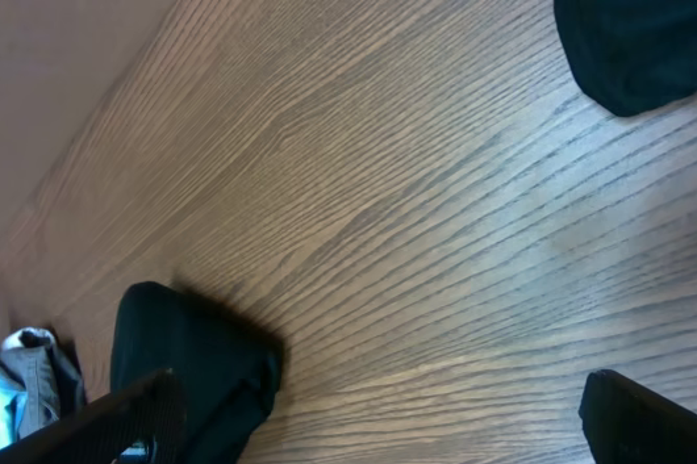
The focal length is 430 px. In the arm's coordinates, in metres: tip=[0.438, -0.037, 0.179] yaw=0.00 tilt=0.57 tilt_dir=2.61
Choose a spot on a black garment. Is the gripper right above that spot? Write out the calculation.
Black garment: at (654, 50)
Going straight down, the gripper lands at: (534, 251)
Error right in the picture ≈ 0.052 m
Error up in the picture ≈ 0.102 m
Picture right, in the arm's axes = (cos(yaw), sin(yaw)) = (cos(0.00), sin(0.00)) = (1.000, 0.000)
Picture up, in the arm's axes = (-sin(yaw), cos(yaw)) = (0.000, 1.000)
Move = error right × picture right + error up × picture up = 0.052 × (1.000, 0.000) + 0.102 × (0.000, 1.000) = (0.052, 0.102) m
New position = tip + move = (0.438, -0.037) + (0.052, 0.102) = (0.490, 0.065) m
Length of the move = √(0.052² + 0.102²) = 0.114 m
Lined up (within 0.02 m)? 0.114 ≥ 0.02, so no
